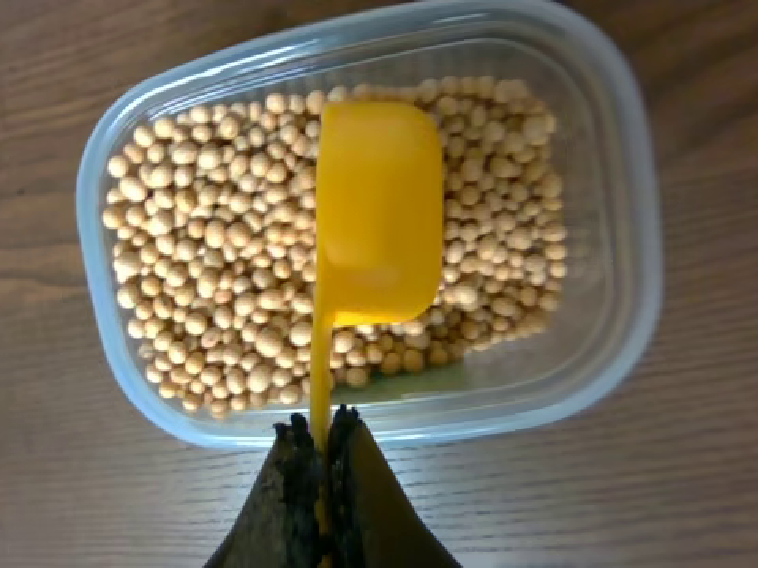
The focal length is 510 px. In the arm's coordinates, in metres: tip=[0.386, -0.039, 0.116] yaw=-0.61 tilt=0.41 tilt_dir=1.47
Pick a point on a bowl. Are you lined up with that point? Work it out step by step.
Bowl: at (525, 384)
Going straight down, the gripper lands at: (355, 373)
Error right in the image ≈ 0.049 m
Error up in the image ≈ 0.003 m
Image right, in the arm's axes = (cos(yaw), sin(yaw)) = (cos(-0.61), sin(-0.61)) = (0.820, -0.573)
Image up, in the arm's axes = (-sin(yaw), cos(yaw)) = (0.573, 0.820)
Move = error right × image right + error up × image up = 0.049 × (0.820, -0.573) + 0.003 × (0.573, 0.820) = (0.042, -0.026) m
Target = tip + move = (0.386, -0.039) + (0.042, -0.026) = (0.428, -0.065) m
Distance to move = √(0.042² + (-0.026)²) = 0.049 m
Lined up (within 0.02 m)? 0.049 ≥ 0.02, so no
